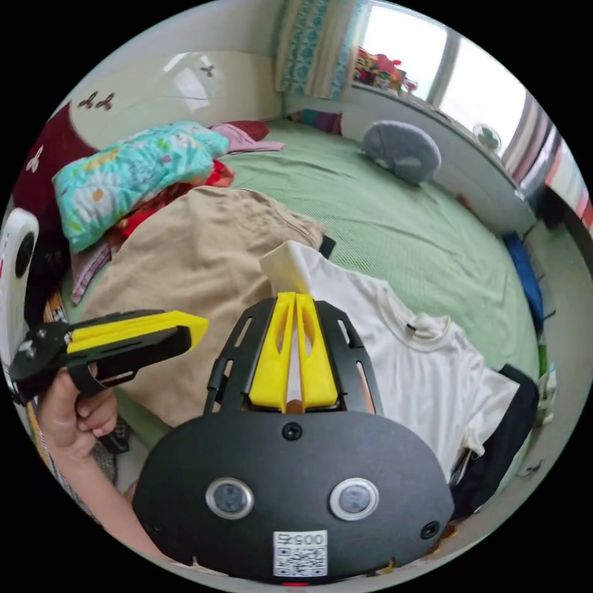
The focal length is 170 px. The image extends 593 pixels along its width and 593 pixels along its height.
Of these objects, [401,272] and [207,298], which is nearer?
[207,298]

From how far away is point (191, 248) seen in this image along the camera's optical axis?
0.744 ft

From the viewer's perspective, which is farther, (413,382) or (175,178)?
(175,178)

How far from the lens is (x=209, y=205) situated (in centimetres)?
25.6

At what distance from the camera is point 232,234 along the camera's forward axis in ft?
0.852

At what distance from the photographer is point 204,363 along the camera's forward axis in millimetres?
199

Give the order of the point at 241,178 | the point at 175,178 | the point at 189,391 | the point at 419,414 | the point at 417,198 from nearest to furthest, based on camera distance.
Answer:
1. the point at 189,391
2. the point at 419,414
3. the point at 175,178
4. the point at 241,178
5. the point at 417,198

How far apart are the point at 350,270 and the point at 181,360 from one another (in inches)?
14.31

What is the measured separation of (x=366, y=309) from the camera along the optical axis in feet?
1.118

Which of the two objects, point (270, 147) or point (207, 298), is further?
point (270, 147)

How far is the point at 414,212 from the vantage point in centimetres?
59.9

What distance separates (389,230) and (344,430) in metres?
0.579

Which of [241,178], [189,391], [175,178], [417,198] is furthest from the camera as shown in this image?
[417,198]

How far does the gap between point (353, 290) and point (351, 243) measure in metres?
0.141

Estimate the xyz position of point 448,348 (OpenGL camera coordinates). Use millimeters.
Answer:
(376, -120, -324)

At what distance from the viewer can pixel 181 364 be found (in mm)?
191

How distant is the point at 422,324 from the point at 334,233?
31.1 cm

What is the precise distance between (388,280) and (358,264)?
8.4cm

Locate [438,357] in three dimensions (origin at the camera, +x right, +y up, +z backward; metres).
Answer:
(0.327, -0.134, -0.310)

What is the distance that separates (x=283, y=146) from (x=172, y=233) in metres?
0.928

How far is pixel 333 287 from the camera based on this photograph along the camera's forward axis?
35.4 centimetres

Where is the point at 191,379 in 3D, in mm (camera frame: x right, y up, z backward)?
(-140, -104, -187)

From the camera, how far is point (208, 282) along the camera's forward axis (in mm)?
228
